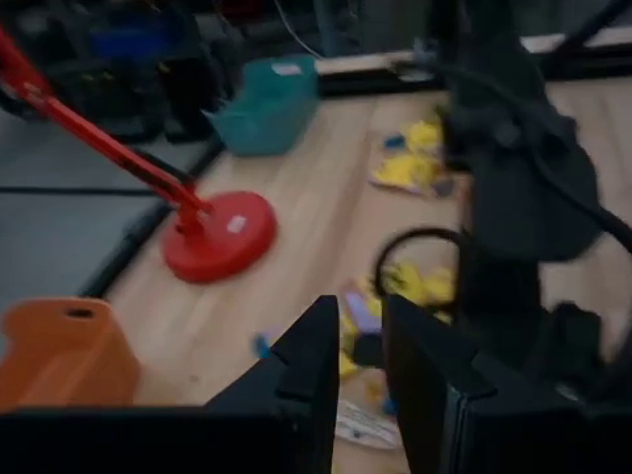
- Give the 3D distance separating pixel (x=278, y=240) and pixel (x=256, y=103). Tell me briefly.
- Best guess: 37.0 cm.
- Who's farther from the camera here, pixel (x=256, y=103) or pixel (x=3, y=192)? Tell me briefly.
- Pixel (x=3, y=192) lies farther out.
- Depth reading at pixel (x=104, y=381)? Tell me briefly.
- Somewhere near 35.9 cm.
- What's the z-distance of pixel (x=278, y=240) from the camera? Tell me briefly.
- 52.3 cm, roughly.
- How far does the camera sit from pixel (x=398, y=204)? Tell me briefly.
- Looks like 52.1 cm.
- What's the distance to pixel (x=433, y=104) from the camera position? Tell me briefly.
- Somewhere near 68.6 cm.
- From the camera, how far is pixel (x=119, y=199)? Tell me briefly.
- 237.5 cm or so.
